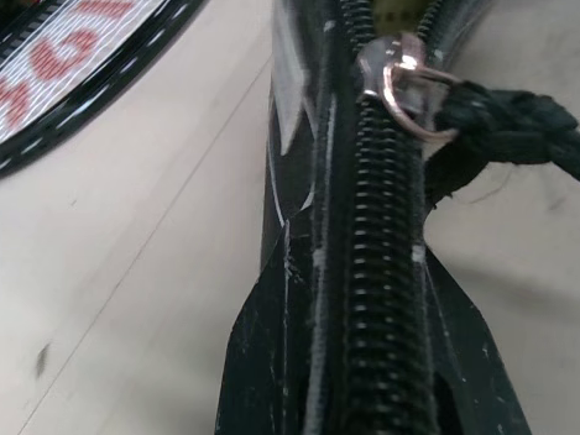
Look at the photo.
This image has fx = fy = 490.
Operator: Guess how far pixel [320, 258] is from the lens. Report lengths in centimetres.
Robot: Approx. 6.3 cm
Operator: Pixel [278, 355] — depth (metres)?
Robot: Approx. 0.065 m
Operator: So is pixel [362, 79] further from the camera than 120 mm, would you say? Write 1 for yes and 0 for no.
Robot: 0
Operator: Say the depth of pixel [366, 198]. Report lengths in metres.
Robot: Approx. 0.060 m
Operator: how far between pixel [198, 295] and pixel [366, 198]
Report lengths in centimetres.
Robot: Approx. 14.7 cm
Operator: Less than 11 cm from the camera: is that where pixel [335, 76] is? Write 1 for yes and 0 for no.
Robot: 1
